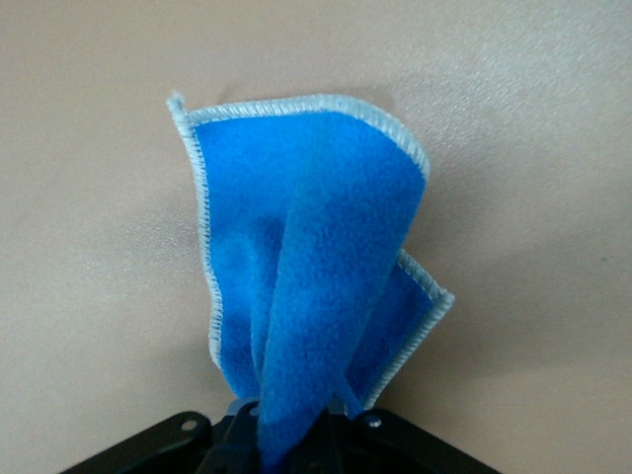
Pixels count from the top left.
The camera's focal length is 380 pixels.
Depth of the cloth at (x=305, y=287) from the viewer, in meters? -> 0.104
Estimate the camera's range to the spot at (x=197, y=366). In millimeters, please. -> 185
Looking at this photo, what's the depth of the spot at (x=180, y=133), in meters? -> 0.157
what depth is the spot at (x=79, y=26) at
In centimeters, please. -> 15.9
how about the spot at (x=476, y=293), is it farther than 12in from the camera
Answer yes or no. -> No.
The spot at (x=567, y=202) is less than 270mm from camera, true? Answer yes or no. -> Yes.
